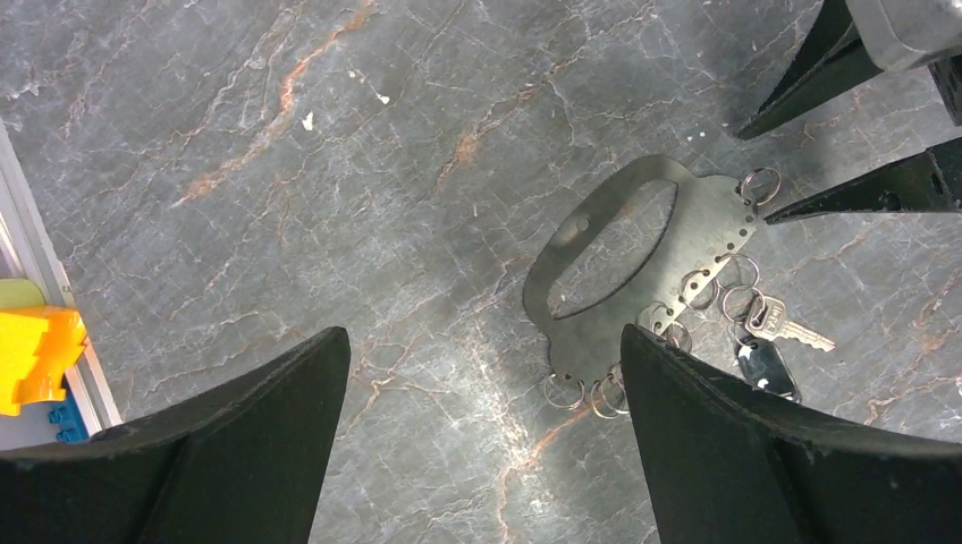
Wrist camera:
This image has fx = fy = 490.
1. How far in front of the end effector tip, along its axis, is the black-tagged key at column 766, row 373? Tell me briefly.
I'd say 52 mm.
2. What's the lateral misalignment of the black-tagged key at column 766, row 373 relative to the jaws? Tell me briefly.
About 162 mm right.
